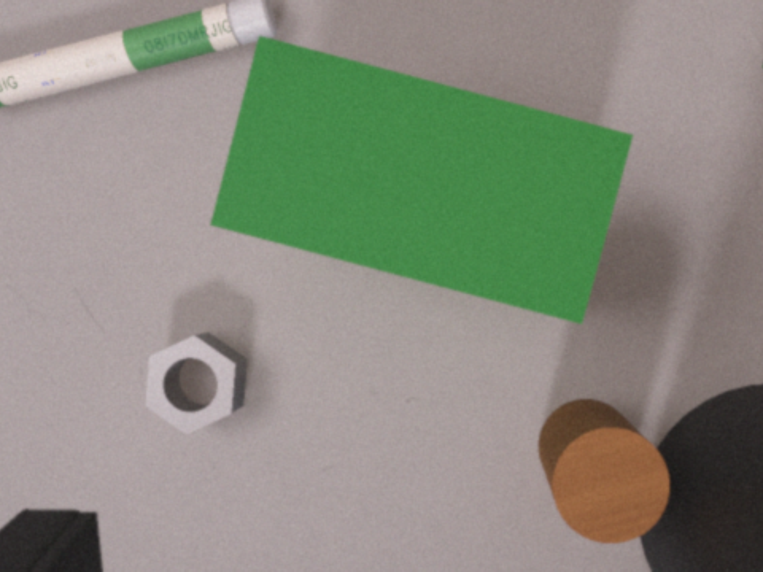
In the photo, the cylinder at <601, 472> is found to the right of the gripper.
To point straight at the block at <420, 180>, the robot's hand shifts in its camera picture up.
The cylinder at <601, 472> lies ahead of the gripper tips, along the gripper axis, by 88 mm.
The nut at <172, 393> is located 158 mm from the end effector's fingertips.
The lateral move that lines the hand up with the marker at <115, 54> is 100 mm to the left.
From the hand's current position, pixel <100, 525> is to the left.
